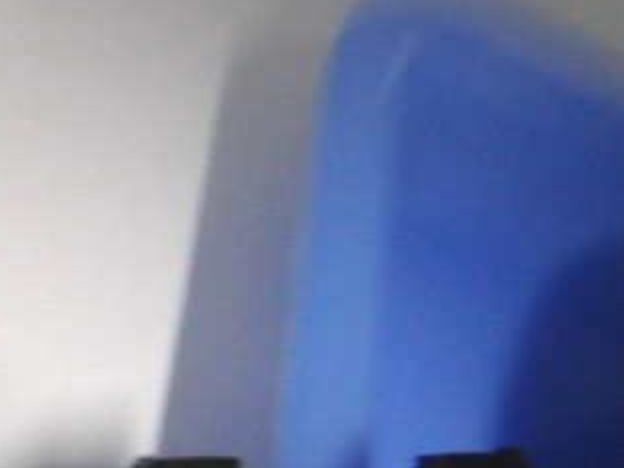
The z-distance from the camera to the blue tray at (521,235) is 237 millimeters.
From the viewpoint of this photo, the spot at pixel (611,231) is 251 millimeters away.
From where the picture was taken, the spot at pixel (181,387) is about 186 millimeters away.
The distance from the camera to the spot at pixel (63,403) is 177 millimeters.
